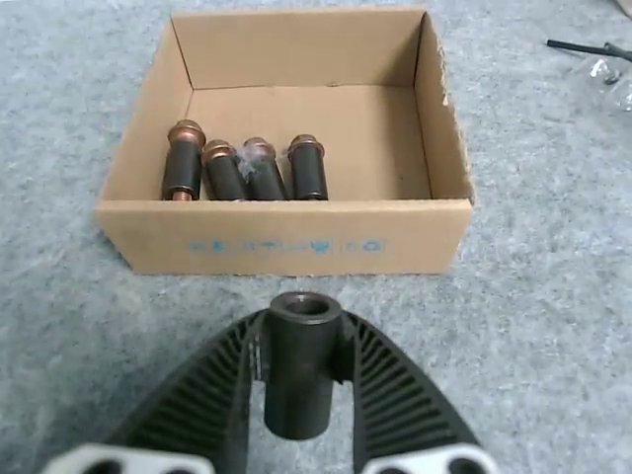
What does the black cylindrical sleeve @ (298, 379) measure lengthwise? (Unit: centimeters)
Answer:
4.0 cm
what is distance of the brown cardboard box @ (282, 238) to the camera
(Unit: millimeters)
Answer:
188 mm
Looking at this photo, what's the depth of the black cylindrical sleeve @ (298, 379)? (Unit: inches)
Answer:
4.6 in
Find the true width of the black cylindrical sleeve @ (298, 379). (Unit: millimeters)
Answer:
16 mm
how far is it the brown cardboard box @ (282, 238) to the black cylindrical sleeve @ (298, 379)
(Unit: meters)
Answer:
0.081 m
